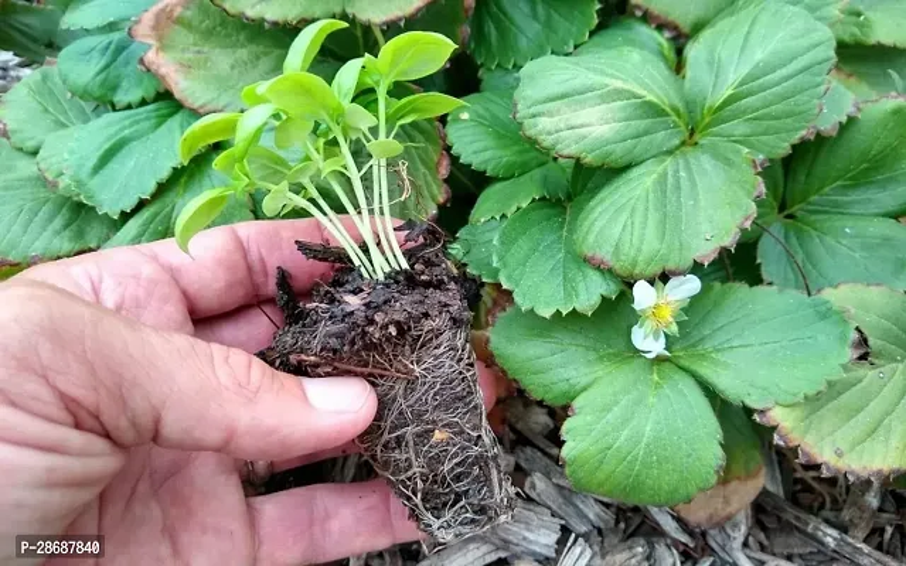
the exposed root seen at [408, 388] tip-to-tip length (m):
0.073
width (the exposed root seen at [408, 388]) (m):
0.034
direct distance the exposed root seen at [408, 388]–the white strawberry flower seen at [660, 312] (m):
0.067
